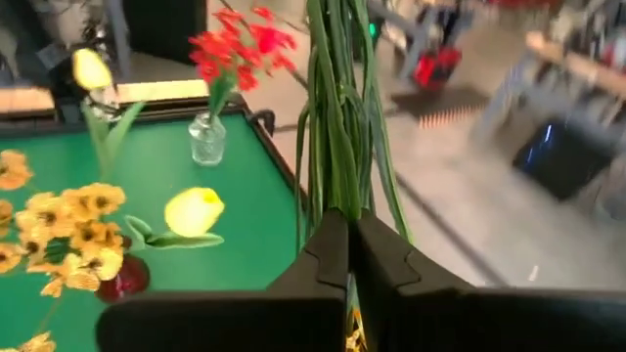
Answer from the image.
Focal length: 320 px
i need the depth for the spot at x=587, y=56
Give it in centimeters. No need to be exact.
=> roughly 246 cm
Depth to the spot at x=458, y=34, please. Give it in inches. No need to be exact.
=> roughly 137 in
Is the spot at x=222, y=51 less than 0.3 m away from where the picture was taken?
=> no
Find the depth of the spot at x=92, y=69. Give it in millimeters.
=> roughly 387 mm
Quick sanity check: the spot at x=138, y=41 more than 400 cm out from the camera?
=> no
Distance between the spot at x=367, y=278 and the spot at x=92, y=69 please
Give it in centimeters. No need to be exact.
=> roughly 45 cm
